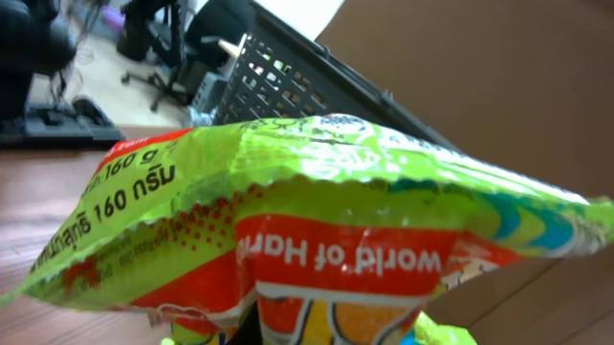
Taking depth into account, pixel (387, 77) and pixel (193, 113) are 1.675 meters apart.
Pixel (560, 99) sits 0.501 meters from the camera.
Depth-wise, of pixel (51, 138) and pixel (30, 53), the nearer is pixel (30, 53).
Comparing how far pixel (599, 134) and pixel (193, 113) are from the camera, the farther is pixel (193, 113).
The distance of pixel (560, 99) from pixel (30, 53) is about 0.700 meters.
From the viewpoint of this photo, pixel (525, 19) is 0.525 meters away.
The depth of pixel (387, 77) is 0.661 meters.
